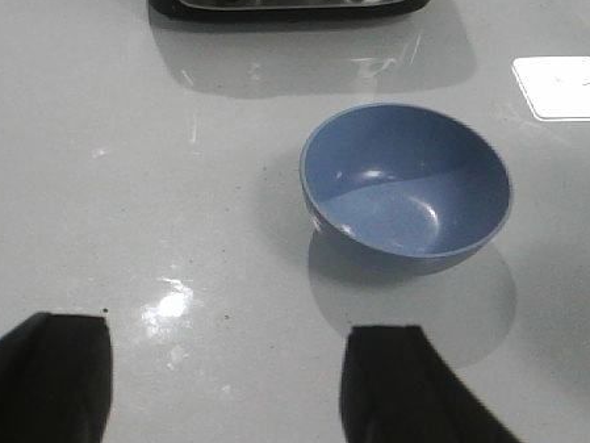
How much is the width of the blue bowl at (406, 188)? About 13.1 centimetres.
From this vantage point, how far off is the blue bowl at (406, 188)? About 47.3 centimetres.
